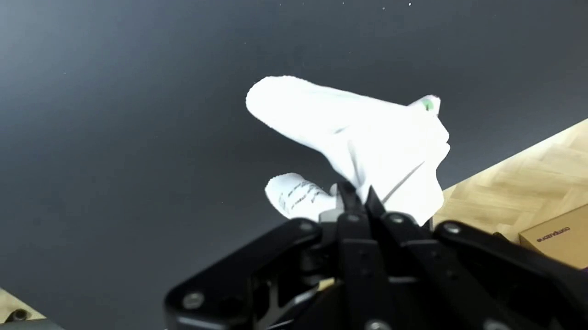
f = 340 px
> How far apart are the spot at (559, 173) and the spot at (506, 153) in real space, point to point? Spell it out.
One hundred twenty-one centimetres.
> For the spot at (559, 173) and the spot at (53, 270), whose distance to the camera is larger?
The spot at (559, 173).
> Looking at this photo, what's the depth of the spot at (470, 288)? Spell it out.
Eight centimetres.
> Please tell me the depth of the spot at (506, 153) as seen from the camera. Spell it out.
Sixty-one centimetres.
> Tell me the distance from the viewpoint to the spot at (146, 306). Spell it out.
Sixty-three centimetres.
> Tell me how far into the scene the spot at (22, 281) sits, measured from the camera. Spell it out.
Fifty-six centimetres.
